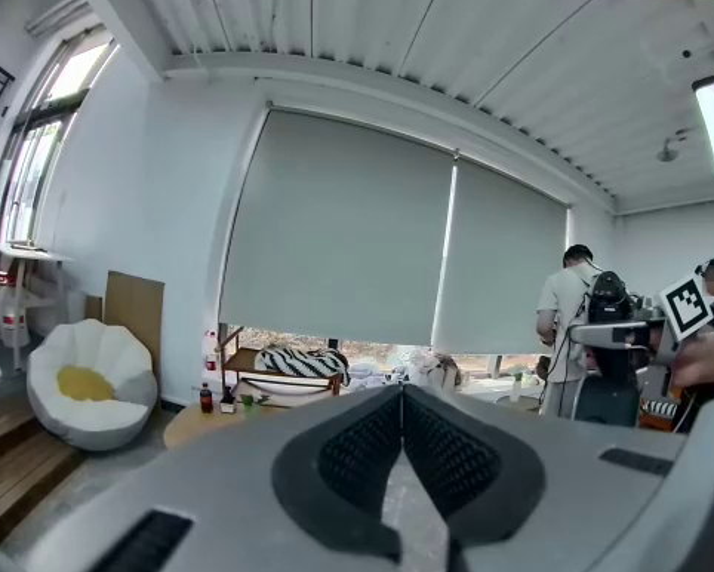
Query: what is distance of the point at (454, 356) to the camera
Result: ~195.8 centimetres
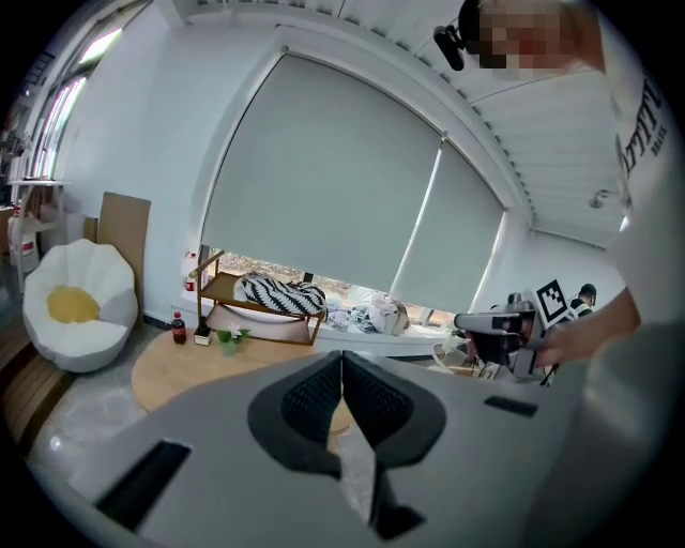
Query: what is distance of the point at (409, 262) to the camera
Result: ~157.8 centimetres
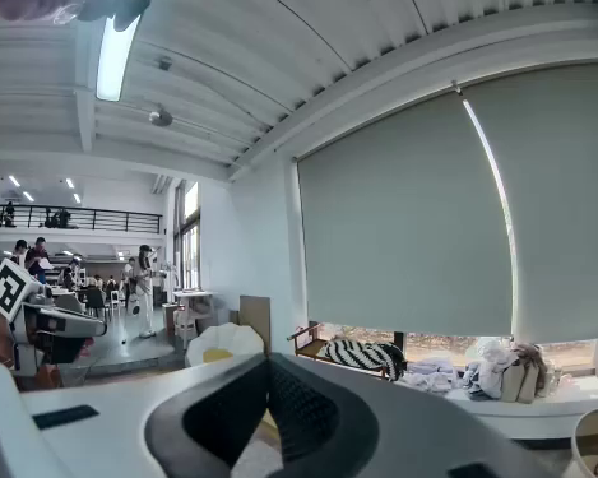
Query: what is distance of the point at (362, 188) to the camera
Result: ~172.1 centimetres
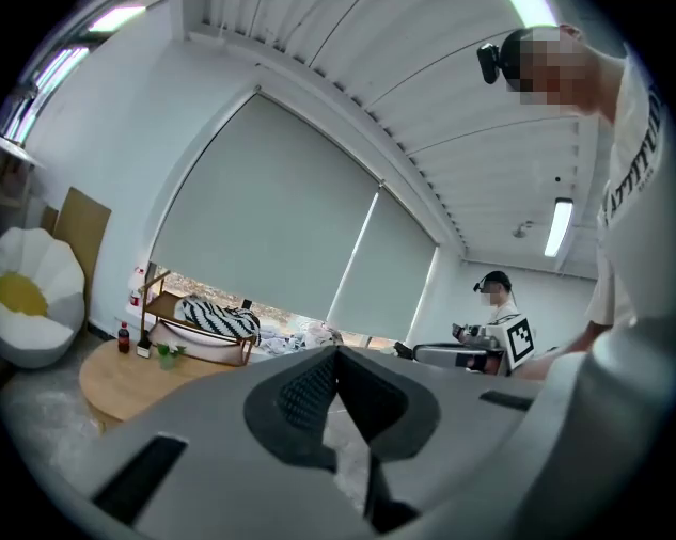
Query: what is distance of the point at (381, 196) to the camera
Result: ~193.4 centimetres
